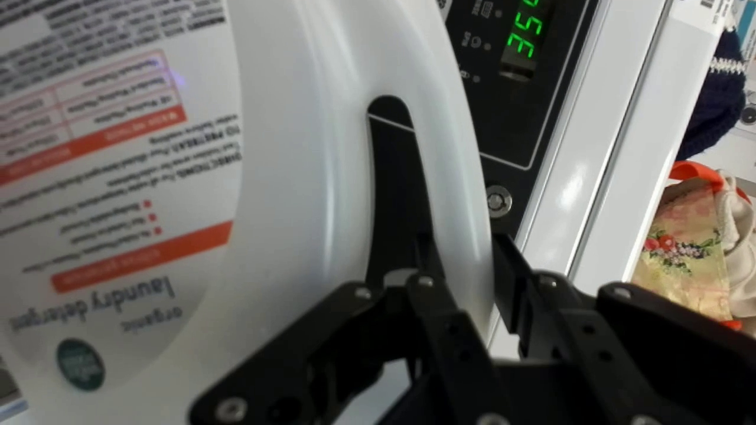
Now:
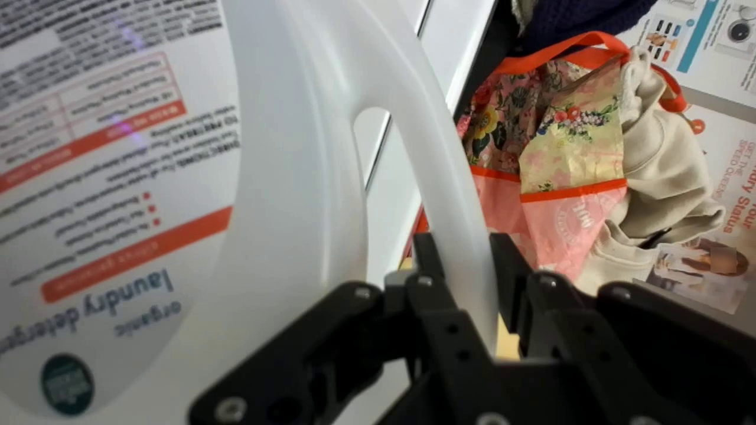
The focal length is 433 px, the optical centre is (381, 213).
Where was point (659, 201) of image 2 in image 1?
[745, 318]
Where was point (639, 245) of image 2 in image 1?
hidden
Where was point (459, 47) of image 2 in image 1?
[632, 238]
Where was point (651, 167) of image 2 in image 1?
[738, 289]
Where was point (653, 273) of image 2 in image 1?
hidden
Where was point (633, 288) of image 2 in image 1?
on the gripper
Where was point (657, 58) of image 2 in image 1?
hidden
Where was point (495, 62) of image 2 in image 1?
hidden
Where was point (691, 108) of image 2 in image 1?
hidden
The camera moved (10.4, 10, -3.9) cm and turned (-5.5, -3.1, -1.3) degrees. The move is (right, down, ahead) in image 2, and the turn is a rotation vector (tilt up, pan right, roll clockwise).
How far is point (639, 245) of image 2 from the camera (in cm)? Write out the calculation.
Match in image 1: hidden, so can't triangulate
Depth by eye ~ 52.3 cm
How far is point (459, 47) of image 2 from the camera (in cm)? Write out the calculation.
Match in image 1: (632, 238)
Lens distortion: small
With the camera's turn undone = (632, 238) rotated by (5.5, 3.1, 1.3) degrees = (664, 203)
Parallax in x = 664 - 459 = 205 px
Pixels from centre = 664 - 381 = 283 px
Depth = (focal length * move right - pixels from centre * move ahead) / parallax = (433 * 10.4 - 283 * (-3.9)) / 205 = (4503.2 - (-1103.7)) / 205 = 5606.9 / 205 = 27.4 cm
